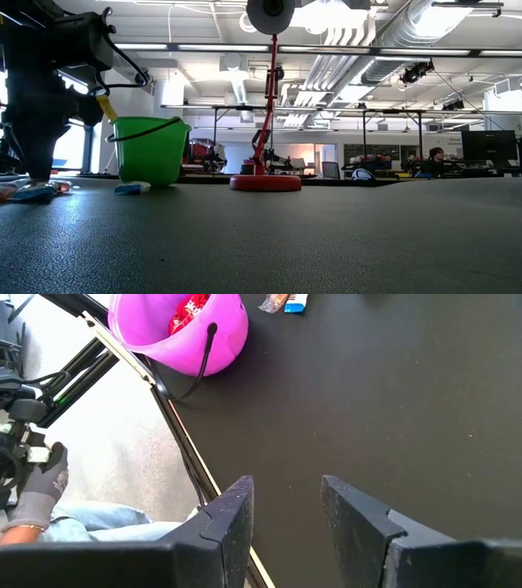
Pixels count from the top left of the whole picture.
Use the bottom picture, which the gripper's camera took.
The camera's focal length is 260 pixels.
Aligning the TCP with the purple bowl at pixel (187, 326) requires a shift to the left.
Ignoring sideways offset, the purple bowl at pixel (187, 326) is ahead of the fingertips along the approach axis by 9.8 in.
